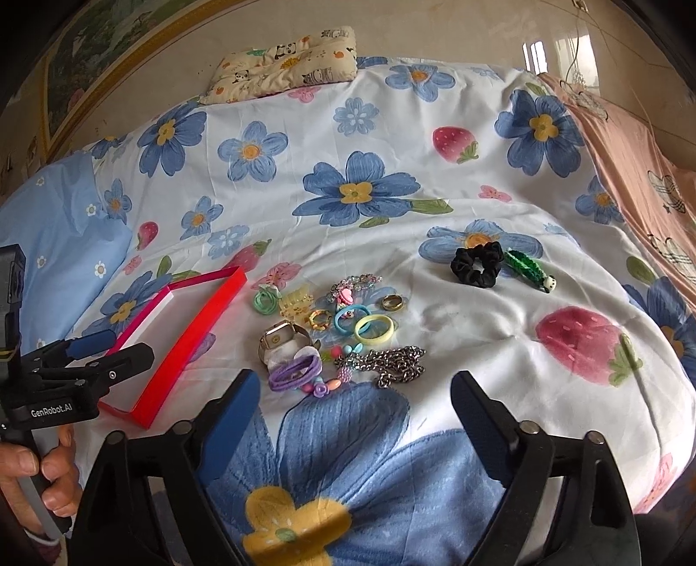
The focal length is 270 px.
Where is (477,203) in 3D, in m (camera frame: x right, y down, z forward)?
(0.249, -0.190, 0.473)

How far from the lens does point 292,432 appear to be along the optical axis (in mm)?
174

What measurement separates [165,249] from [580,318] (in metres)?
0.850

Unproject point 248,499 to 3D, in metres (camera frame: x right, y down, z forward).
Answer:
(-0.071, 0.137, 0.135)

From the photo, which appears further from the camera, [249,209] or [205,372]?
[249,209]

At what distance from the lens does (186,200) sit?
2.025 feet

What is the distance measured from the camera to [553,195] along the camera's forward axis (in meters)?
0.455

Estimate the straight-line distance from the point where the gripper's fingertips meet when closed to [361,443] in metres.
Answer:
0.064

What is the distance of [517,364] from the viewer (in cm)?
17.9

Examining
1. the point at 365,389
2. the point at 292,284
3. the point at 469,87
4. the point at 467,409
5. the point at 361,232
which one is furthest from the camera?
the point at 469,87

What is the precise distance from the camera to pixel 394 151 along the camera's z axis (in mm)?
577

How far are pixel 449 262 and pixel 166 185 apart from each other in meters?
0.769

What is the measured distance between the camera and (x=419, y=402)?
17.2cm

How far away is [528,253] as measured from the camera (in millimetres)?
314

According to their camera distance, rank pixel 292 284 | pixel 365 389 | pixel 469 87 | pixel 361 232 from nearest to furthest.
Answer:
pixel 365 389 < pixel 292 284 < pixel 361 232 < pixel 469 87

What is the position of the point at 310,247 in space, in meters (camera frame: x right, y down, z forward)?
(-0.070, -0.085, 0.432)

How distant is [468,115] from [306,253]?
0.538m

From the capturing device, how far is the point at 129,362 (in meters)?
0.122

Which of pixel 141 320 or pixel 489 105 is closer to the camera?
pixel 141 320

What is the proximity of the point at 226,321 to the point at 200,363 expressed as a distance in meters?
0.079

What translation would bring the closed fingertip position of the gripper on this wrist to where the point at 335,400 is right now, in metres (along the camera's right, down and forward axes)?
(-0.014, 0.041, 0.066)

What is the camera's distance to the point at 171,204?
0.620 metres

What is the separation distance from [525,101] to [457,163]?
295mm

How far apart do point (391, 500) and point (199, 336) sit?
286 mm

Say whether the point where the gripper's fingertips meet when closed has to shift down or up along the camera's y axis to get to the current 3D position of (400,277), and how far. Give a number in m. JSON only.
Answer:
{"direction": "up", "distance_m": 0.063}

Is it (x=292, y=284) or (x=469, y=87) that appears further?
(x=469, y=87)

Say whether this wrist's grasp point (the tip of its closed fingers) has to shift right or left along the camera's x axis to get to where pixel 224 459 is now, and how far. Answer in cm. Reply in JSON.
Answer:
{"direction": "left", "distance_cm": 4.3}
